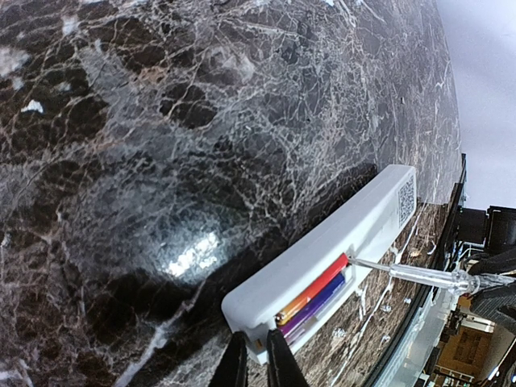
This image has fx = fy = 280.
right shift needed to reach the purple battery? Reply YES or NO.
YES
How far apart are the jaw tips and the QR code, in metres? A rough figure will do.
0.12
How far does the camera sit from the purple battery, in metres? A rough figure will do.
0.11
